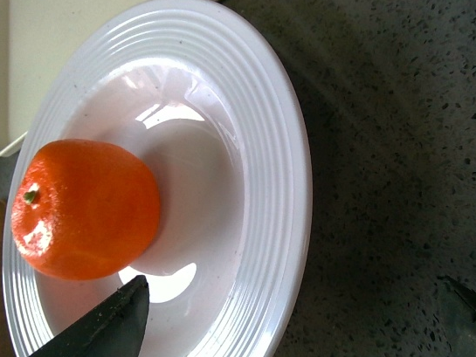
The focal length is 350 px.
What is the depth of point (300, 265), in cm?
11.5
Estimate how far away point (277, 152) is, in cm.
12.7
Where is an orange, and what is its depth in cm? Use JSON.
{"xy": [85, 216], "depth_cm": 15.4}
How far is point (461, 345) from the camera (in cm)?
9.1
